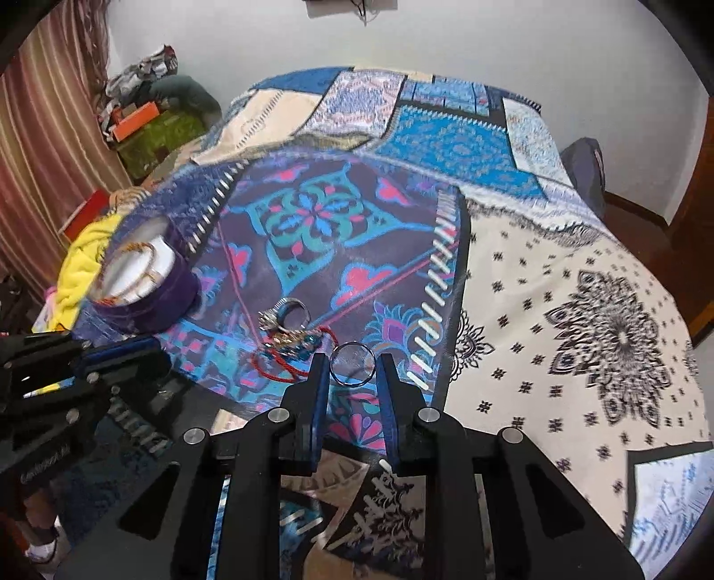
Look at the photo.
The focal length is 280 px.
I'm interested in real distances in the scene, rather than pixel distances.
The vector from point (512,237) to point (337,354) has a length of 14 centimeters.
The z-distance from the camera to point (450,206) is 19 centimeters.
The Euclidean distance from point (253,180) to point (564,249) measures 27 centimeters.
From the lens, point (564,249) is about 16 centimeters away.
